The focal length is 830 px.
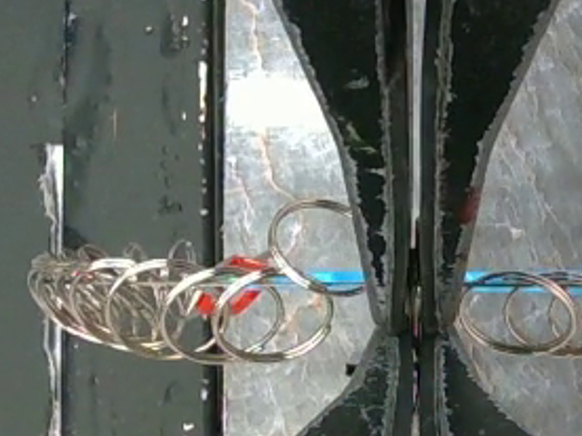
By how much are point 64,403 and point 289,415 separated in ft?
0.306

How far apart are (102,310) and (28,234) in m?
0.209

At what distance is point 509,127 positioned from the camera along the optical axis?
1.126 ft

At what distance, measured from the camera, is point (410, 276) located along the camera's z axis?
12.8cm

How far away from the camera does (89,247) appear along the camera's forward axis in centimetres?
36.5

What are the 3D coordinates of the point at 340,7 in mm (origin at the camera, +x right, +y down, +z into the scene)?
(6, -23, 90)

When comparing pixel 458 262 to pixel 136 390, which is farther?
pixel 136 390

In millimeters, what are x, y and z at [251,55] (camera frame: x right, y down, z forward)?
(-16, -70, 366)

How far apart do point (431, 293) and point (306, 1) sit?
0.178 ft

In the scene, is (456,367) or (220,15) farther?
(220,15)

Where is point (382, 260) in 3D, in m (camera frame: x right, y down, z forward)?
(0.014, 0.006, 0.121)

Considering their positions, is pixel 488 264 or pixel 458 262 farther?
pixel 488 264

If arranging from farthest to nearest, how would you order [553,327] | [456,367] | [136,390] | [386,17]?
[136,390] → [553,327] → [456,367] → [386,17]

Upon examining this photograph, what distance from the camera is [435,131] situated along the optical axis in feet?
0.335

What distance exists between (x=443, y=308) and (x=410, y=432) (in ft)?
0.113

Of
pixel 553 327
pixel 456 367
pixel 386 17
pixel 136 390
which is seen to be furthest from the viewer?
pixel 136 390

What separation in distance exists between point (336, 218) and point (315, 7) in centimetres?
26.3

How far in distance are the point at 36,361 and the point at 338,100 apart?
0.294m

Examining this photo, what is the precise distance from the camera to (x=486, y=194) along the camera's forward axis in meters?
0.342

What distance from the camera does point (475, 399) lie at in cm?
10.4

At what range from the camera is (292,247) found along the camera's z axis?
1.161 ft

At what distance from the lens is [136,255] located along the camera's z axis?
0.361 meters

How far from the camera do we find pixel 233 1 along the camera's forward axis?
370 mm
